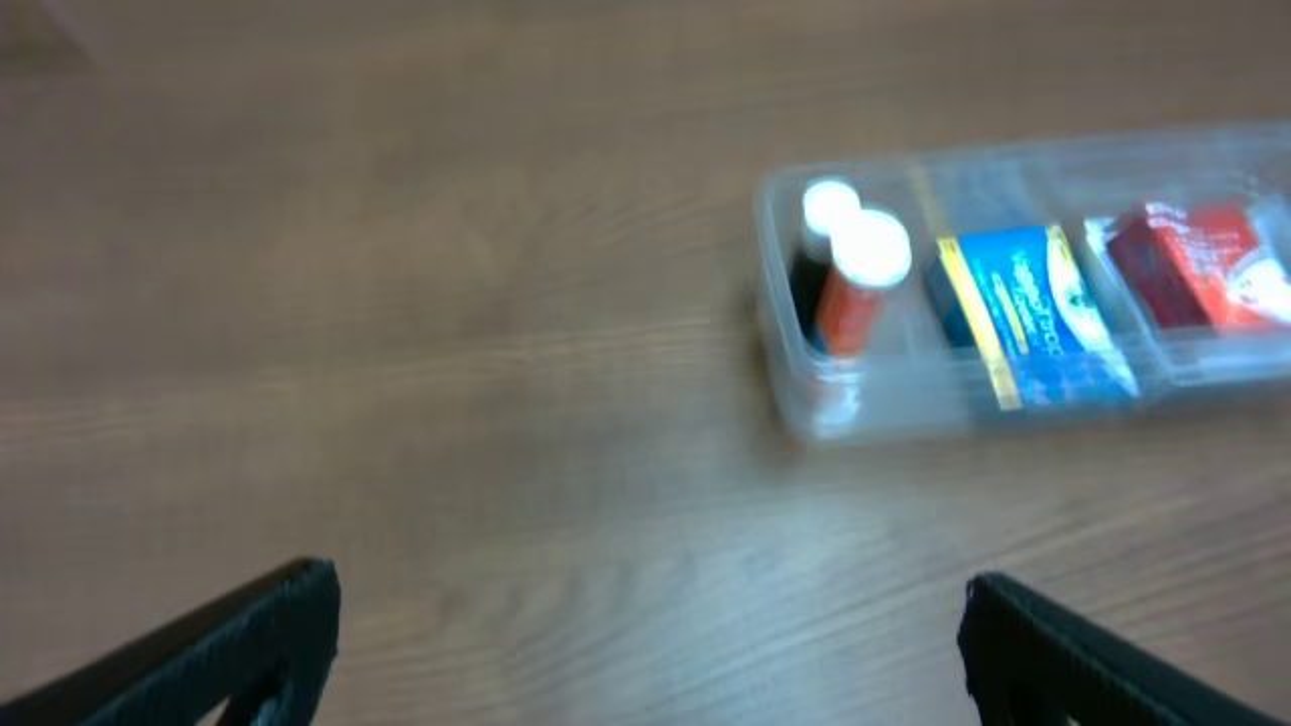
the white cap located at <868, 238> depth from viewpoint: 11.5 inches.
the red box located at <1199, 265> distance from lens: 13.8 inches.
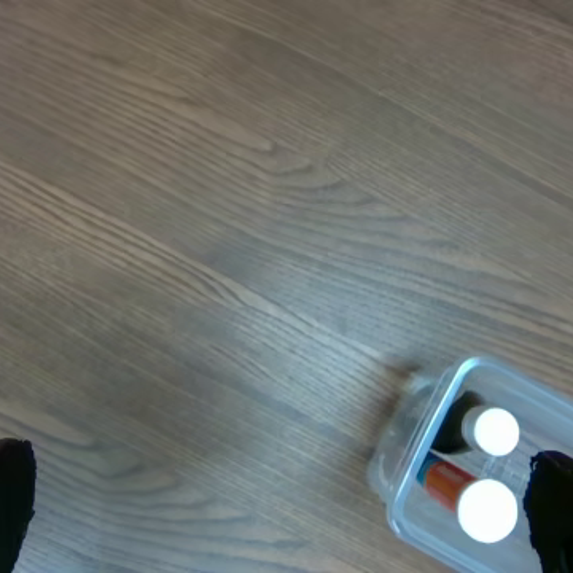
the container located at <561, 427> depth from viewpoint: 17.6 inches.
the white cap located at <487, 502> distance from lens: 11.5 inches.
